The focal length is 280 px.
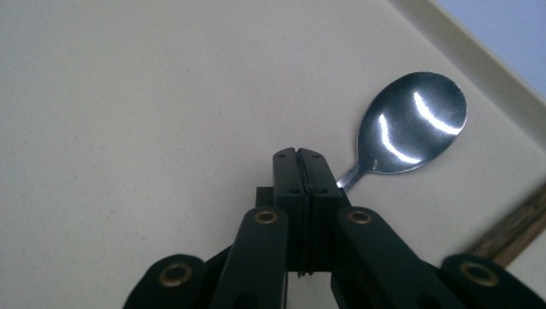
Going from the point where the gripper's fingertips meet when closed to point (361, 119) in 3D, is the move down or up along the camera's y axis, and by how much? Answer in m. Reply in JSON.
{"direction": "up", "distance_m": 0.025}

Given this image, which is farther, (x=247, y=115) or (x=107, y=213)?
(x=247, y=115)

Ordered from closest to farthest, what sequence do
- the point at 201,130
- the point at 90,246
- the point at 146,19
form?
the point at 90,246
the point at 201,130
the point at 146,19

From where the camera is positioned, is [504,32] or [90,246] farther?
[504,32]

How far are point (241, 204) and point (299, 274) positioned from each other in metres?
0.036

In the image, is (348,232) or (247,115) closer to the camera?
(348,232)

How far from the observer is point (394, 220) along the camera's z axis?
110 millimetres

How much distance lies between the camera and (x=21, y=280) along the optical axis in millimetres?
92

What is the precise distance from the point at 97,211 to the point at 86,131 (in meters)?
0.035

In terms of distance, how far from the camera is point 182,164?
112 mm

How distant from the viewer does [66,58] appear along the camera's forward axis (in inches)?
5.05

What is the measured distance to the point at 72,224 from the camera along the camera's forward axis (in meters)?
0.100

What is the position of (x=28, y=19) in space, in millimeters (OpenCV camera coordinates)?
(-119, -66, 136)

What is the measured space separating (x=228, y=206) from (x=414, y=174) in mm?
79

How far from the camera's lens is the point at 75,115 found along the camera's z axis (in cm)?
11.7

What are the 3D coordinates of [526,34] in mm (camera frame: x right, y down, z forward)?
(148, -71, 162)

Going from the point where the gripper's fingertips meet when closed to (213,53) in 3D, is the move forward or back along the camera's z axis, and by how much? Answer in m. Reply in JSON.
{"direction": "forward", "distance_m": 0.023}

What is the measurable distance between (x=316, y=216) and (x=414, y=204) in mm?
59

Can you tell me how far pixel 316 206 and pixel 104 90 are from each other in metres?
0.107

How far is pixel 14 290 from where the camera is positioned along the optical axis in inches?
3.59

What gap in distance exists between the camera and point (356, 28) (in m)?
0.149

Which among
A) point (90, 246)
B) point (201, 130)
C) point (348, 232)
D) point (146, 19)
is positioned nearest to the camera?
point (348, 232)

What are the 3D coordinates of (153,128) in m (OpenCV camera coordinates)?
(-0.050, -0.012, 0.118)

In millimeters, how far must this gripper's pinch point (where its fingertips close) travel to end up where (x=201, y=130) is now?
44

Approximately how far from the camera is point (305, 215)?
0.256 feet

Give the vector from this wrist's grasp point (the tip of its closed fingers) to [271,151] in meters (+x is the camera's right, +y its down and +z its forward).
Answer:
(-0.009, -0.010, 0.005)

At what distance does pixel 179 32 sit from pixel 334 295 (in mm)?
134
